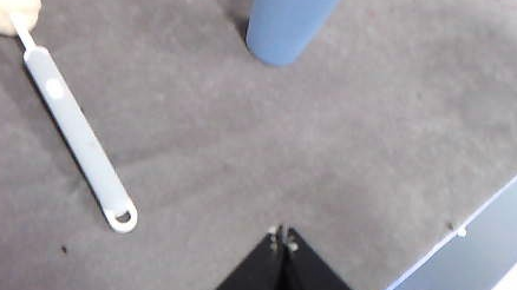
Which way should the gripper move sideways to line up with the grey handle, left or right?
Left
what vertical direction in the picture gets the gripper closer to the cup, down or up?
Up
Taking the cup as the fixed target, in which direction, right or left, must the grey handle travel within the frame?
Right
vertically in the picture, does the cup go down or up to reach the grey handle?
Down
